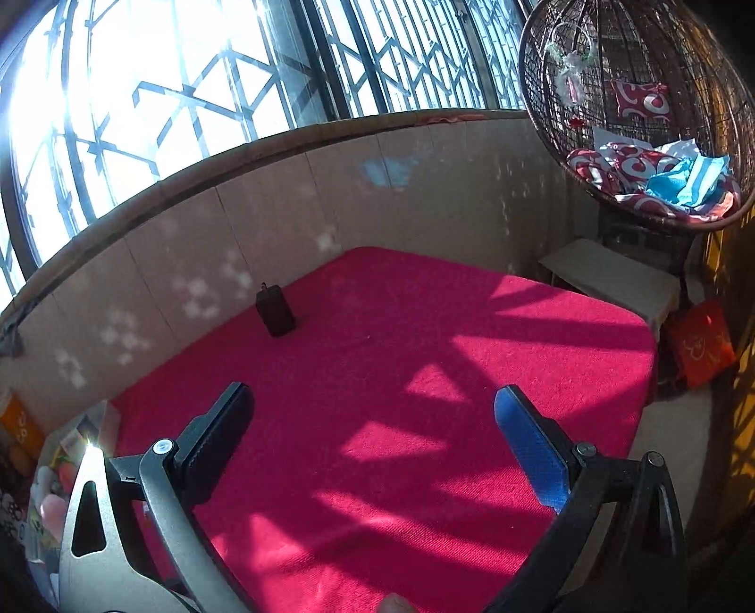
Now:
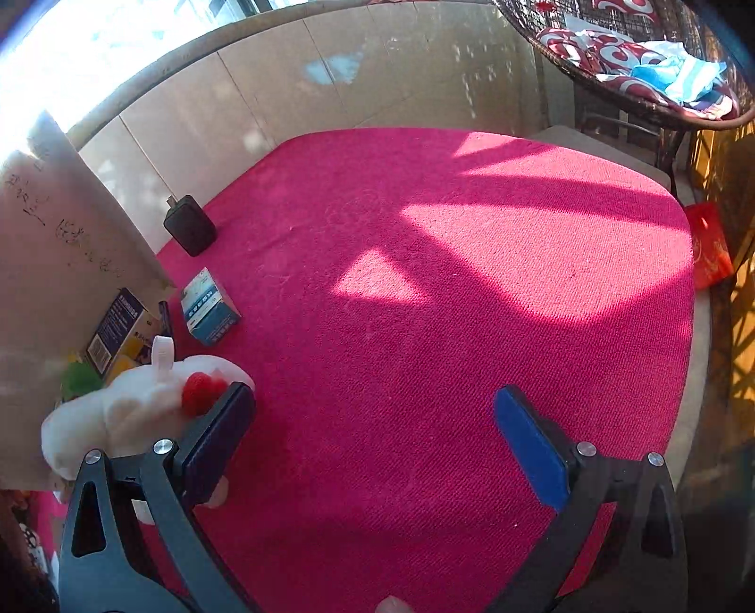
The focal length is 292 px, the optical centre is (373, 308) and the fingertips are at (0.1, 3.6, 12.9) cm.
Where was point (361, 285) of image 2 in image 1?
[425, 388]
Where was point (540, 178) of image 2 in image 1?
[549, 320]
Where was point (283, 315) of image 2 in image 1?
[362, 405]
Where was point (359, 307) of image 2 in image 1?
[423, 403]
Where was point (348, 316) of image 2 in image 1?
[415, 408]
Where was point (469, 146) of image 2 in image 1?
[502, 289]
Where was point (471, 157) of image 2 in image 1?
[503, 299]
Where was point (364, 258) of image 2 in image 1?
[426, 370]
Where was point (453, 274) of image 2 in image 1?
[485, 387]
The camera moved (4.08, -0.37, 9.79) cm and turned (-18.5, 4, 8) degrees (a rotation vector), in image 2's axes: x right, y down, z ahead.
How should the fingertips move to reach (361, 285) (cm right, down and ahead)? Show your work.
Same point in image 1: (425, 388)
Lens distortion: small
Corrected for the turn = (425, 388) rotated by (18.5, -4, -8) degrees = (407, 285)
Disparity in x = 407 − 361 = 46 px
Pixels from centre = 407 − 373 = 34 px
Depth = (focal length × move right − pixels from centre × move ahead) / disparity = (292 × 4.08 − 34 × 9.79) / 46 = (1191.36 − 332.86) / 46 = 858.5 / 46 = 18.7 cm
Right of the camera = (x − centre x) × depth / focal length = (361 − 373) × 18.7 / 292 = -0.8 cm
Down from the camera = (y − centre y) × depth / focal length = (285 − 308) × 18.7 / 292 = -1.5 cm
Offset = (right, down, depth) − fingertips = (-0.8, -1.5, 18.7) − (0.1, 3.6, 12.9) = (-0.9, -5.1, 5.8) cm
Between the fingers? no
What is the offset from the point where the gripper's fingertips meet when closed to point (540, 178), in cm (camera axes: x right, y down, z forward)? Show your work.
Same point in image 1: (549, 320)
Lens distortion: too large to triangulate
Depth ≈ 18.5 cm
Right of the camera ≈ 13.0 cm
Down from the camera ≈ -10.2 cm
Offset = (right, down, depth) − fingertips = (13.0, -10.2, 18.5) − (0.1, 3.6, 12.9) = (12.9, -13.8, 5.6) cm
Between the fingers? no
